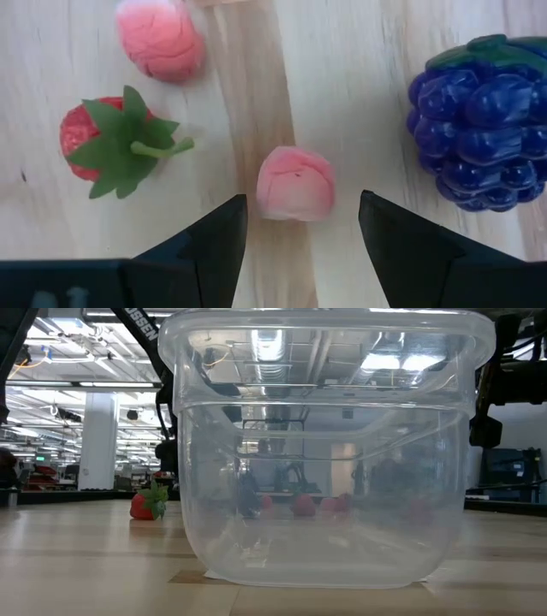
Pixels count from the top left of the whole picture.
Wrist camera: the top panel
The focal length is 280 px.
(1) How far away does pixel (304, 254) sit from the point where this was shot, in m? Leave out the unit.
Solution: 0.119
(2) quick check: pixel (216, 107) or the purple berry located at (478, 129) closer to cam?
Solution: purple berry located at (478, 129)
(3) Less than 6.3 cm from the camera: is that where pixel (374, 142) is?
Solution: Nope.
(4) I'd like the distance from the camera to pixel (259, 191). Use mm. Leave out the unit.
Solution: 105
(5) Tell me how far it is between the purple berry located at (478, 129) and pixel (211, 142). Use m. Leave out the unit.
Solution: 0.093
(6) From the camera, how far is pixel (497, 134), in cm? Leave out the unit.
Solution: 7.7
